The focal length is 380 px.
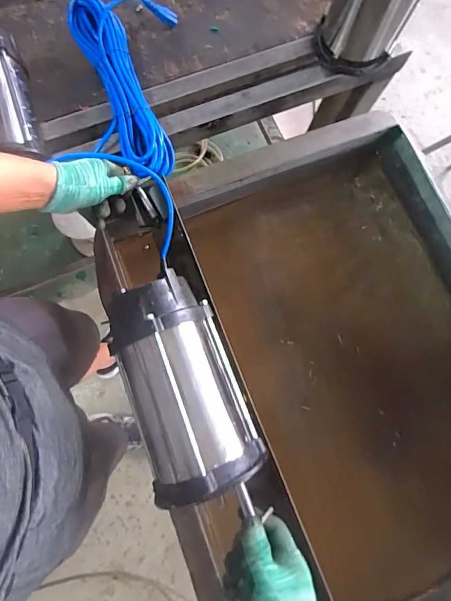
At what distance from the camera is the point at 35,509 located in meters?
0.400

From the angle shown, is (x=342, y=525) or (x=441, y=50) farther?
(x=441, y=50)

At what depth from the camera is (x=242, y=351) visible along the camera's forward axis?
2.754 ft

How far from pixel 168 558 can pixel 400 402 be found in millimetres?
915

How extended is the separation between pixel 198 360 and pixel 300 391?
407 millimetres

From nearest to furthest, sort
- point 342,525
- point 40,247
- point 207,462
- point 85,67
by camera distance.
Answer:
point 207,462 → point 85,67 → point 342,525 → point 40,247

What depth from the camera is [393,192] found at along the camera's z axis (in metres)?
0.738

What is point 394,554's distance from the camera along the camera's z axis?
2.196 feet

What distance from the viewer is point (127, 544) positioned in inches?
49.44

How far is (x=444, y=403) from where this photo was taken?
764 millimetres

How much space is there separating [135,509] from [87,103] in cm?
119.9

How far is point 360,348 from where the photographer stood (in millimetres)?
815

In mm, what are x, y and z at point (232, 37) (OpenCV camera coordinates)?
(13, -487, 652)

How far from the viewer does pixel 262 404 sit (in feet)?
2.669

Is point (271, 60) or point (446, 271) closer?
point (271, 60)

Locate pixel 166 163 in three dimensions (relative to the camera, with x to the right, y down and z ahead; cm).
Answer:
(-9.6, -22.5, 59.0)

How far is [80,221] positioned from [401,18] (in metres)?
0.942

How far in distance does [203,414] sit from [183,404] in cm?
2.5

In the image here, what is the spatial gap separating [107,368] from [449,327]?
94.4 centimetres

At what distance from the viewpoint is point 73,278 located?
1.332m

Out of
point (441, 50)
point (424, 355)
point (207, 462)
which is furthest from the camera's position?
point (441, 50)

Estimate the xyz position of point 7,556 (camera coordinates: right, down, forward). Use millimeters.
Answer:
(-189, 217, 346)

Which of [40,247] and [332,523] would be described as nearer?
[332,523]
